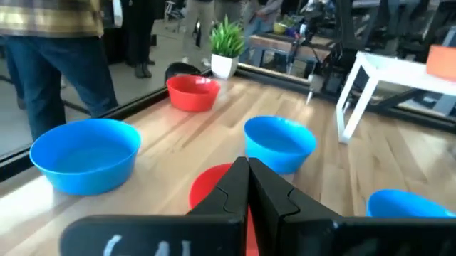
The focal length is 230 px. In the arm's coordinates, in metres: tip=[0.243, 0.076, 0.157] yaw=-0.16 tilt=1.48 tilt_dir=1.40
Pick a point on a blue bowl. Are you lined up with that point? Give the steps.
Blue bowl: at (83, 153)
Where the gripper would land if it went straight down: below the picture
Gap right in the picture ≈ -0.203 m
Gap up in the picture ≈ 0.191 m
Picture right, in the arm's axes = (cos(yaw), sin(yaw)) = (cos(-0.16), sin(-0.16)) = (0.987, -0.159)
Picture up, in the arm's axes = (-sin(yaw), cos(yaw)) = (0.159, 0.987)
Move = gap right × picture right + gap up × picture up = -0.203 × (0.987, -0.159) + 0.191 × (0.159, 0.987) = (-0.170, 0.221) m
Goal = tip + move = (0.243, 0.076) + (-0.170, 0.221) = (0.073, 0.297) m
Length of the move = √((-0.170)² + 0.221²) = 0.279 m
Lined up (within 0.02 m)? 0.279 ≥ 0.02, so no
